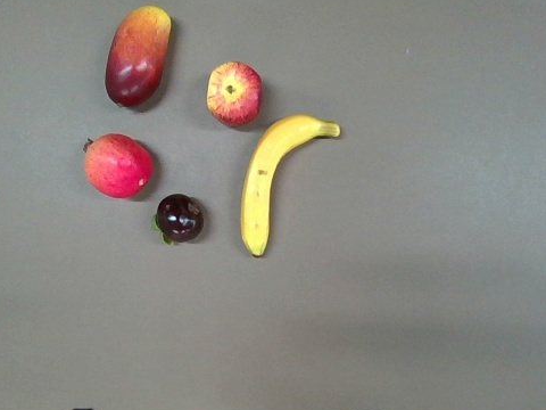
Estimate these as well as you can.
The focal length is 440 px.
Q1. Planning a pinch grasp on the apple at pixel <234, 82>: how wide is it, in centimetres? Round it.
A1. Roughly 6 cm.

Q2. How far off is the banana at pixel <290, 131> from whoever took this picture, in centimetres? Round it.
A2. Roughly 53 cm.

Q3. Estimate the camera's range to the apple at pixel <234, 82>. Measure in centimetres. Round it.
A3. Roughly 50 cm.

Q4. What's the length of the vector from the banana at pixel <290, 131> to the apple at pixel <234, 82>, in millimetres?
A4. Roughly 87 mm.

